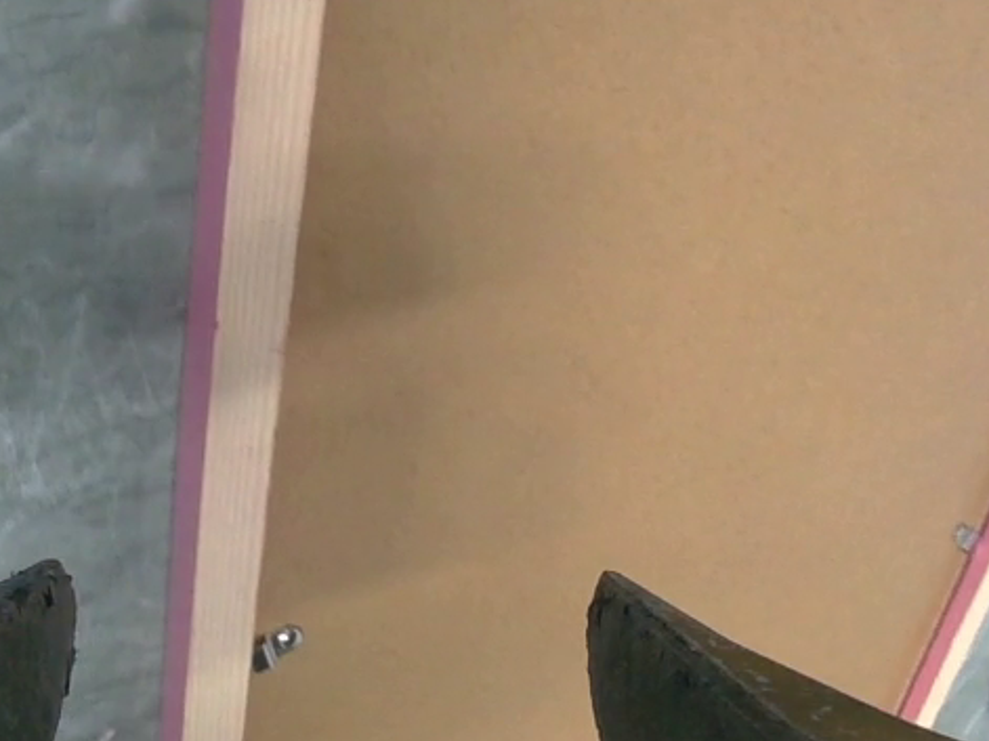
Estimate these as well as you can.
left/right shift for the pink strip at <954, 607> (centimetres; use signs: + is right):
+24.4
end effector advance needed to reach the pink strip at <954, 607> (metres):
0.111
